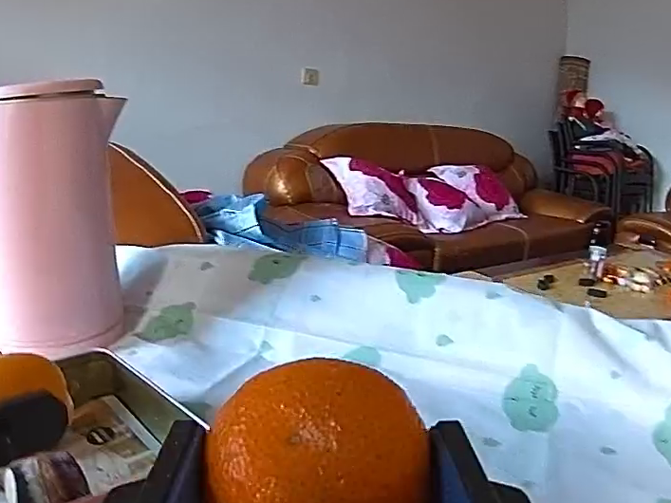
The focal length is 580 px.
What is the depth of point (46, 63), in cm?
221.9
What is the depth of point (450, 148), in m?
3.327
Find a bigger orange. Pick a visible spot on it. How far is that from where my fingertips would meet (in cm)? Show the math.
Where the fingertips would meet: pixel (317, 445), depth ≈ 12.9 cm
Bigger orange: pixel (318, 455), depth ≈ 10.2 cm
Forward = object depth − fingertip depth = 10.2 − 12.9 = -2.7 cm
Right of the fingertips ≈ 0.0 cm
Down from the fingertips ≈ -0.6 cm
Straight-line distance = √(forward² + right² + down²) = √((-2.7)² + 0.0² + (-0.6)²) = 2.8 cm
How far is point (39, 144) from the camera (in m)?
0.411
